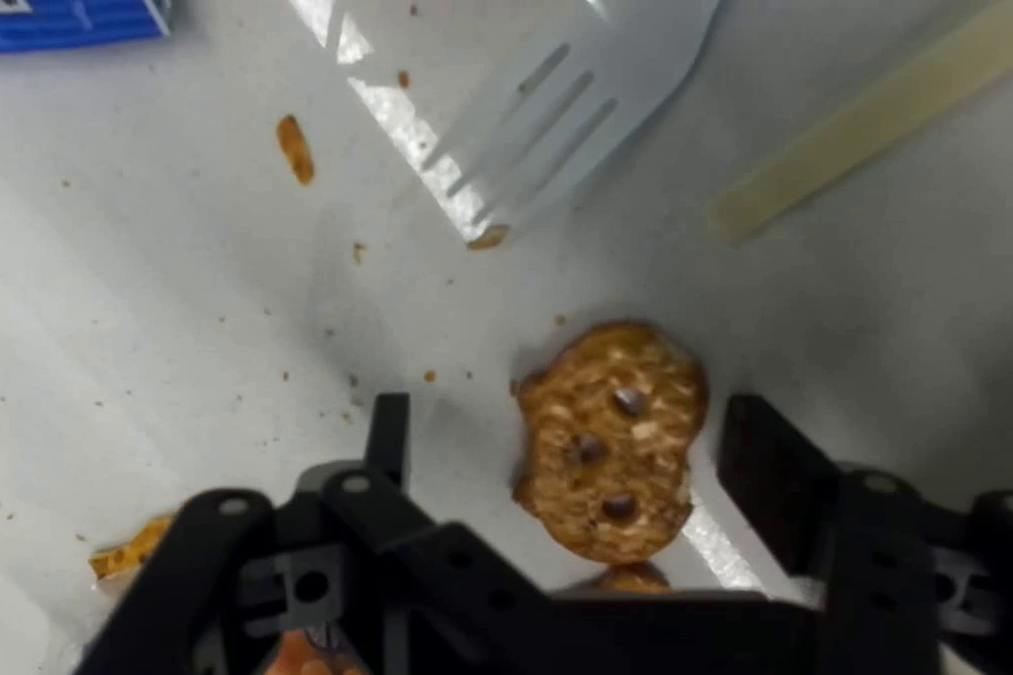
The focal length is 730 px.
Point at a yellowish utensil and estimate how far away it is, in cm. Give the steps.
Position in the image: (871, 125)
Opposite edges: (871, 87), (903, 136)
Size in the image = sqrt((903 - 871)^2 + (136 - 87)^2) = 59 px
Physical size: about 1.1 cm
Distance = focal length * physical size / size in the image = 730 * 1.1 / 59 = 13.6 cm
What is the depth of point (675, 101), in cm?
14.2
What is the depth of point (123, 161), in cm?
15.7
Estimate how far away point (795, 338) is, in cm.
15.6
